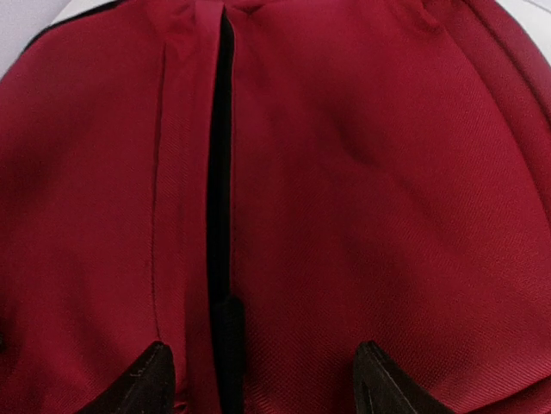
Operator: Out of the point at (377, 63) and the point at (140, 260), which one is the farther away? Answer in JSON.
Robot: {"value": "point at (377, 63)"}
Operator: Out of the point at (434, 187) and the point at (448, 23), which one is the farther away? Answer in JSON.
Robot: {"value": "point at (448, 23)"}
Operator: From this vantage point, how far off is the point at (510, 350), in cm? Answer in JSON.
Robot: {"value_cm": 8.2}
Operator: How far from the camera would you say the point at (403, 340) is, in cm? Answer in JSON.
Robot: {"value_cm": 9.6}
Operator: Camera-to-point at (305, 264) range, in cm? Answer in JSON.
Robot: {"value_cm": 11.4}
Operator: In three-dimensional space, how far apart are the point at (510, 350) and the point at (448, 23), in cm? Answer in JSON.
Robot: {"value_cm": 19.2}
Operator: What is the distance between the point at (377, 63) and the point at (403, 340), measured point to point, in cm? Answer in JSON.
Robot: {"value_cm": 13.9}
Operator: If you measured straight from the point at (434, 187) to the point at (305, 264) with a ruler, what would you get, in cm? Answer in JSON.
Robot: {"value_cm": 6.6}
